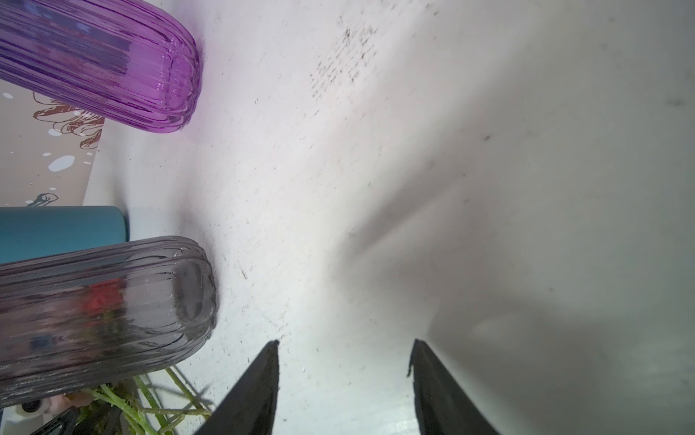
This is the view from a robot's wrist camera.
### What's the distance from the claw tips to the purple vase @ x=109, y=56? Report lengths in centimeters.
27.1 cm in a straight line.

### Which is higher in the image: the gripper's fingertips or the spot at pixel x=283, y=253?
The spot at pixel x=283, y=253 is higher in the image.

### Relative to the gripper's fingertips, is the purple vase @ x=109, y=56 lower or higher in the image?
In the image, the purple vase @ x=109, y=56 appears higher than the gripper's fingertips.

